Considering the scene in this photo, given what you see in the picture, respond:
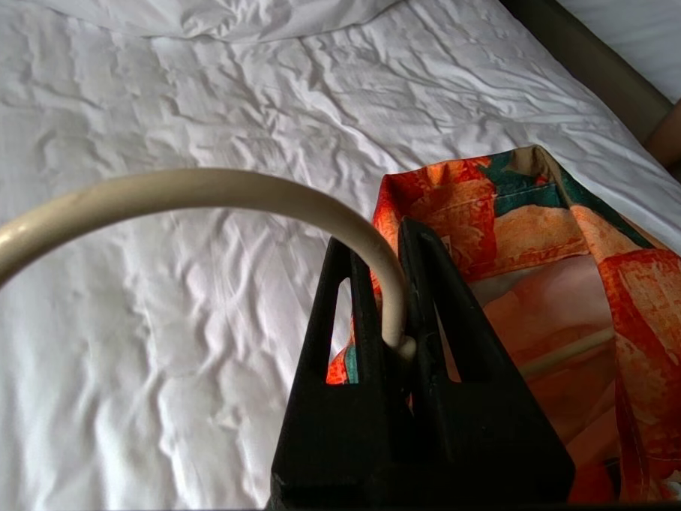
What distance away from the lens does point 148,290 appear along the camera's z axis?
1.832 feet

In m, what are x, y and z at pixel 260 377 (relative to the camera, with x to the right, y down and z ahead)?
(-0.085, 0.130, 0.519)

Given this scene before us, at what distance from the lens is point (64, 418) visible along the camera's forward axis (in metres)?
0.469

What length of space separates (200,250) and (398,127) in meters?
0.361

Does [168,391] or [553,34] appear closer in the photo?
[168,391]

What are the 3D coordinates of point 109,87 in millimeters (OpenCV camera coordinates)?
(-354, -258, 742)

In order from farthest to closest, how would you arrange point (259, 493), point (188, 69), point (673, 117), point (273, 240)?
point (673, 117) → point (188, 69) → point (273, 240) → point (259, 493)

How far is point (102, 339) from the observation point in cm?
51.9

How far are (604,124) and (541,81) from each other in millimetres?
135

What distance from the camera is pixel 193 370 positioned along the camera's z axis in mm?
514

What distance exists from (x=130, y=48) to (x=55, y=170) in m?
0.287

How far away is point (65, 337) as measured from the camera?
0.514 m

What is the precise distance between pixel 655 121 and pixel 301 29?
114.4 cm

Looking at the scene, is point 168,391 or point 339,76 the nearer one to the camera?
point 168,391

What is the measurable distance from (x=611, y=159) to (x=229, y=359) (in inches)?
25.76

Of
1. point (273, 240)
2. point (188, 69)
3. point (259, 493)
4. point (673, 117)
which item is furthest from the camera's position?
point (673, 117)

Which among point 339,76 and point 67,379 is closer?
point 67,379

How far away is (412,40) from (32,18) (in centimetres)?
65.9

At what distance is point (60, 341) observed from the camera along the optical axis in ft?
1.677

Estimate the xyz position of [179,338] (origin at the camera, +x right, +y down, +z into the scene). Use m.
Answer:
(-0.176, 0.091, 0.532)

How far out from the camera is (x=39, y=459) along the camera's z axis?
0.445 meters

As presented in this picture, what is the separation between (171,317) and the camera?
54.5cm

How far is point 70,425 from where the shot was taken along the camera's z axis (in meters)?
0.466
